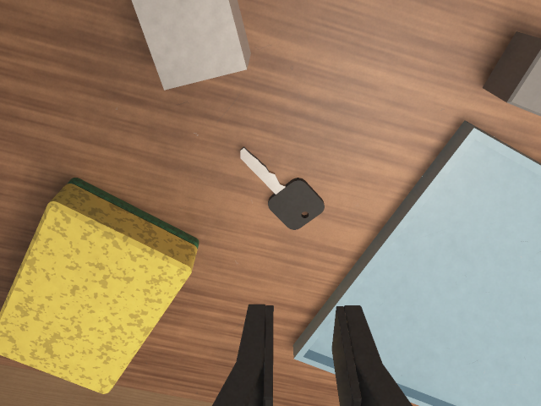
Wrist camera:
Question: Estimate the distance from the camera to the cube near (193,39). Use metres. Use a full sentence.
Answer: The cube near (193,39) appears at a camera distance of 0.159 m.

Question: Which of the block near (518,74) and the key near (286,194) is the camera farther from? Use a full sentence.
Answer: Comparing the block near (518,74) with the key near (286,194), the object at greater depth is the key.

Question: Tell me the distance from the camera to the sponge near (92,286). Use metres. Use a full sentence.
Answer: The camera's distance to the sponge near (92,286) comes out to 0.222 m.

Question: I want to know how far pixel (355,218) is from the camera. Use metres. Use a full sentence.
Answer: Relative to the camera, pixel (355,218) sits at a depth of 0.234 m.

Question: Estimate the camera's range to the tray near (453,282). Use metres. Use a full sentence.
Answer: In this image, the depth of the tray near (453,282) is roughly 0.251 m.

